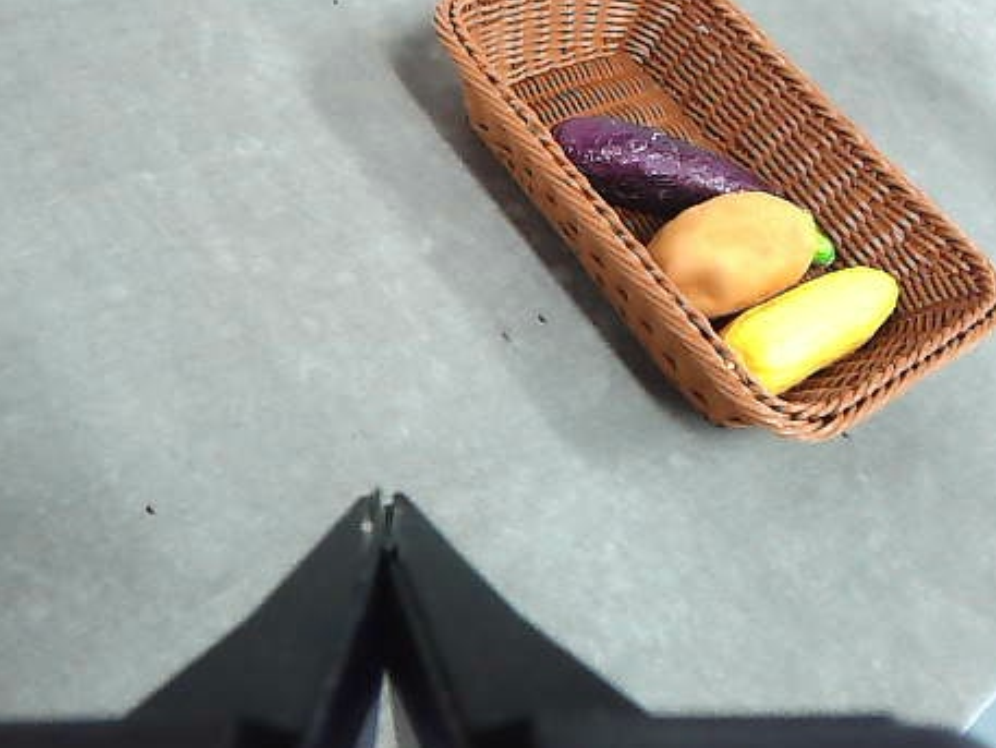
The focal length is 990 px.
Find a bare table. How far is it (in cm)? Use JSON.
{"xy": [64, 195], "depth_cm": 46.9}
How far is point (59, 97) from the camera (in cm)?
50.3
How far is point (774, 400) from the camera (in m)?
0.42
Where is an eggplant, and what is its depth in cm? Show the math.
Pixel: (650, 162)
Edges: (642, 212), (670, 137)
Size in the image = √((670 − 642)² + (212 − 137)²) = 80 px
Physical size ≈ 4.2 cm
Depth = focal length × physical size / size in the image = 990 × 4.2 / 80 = 52.0 cm
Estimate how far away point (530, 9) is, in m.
0.56
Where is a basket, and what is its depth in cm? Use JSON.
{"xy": [541, 31], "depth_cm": 57.8}
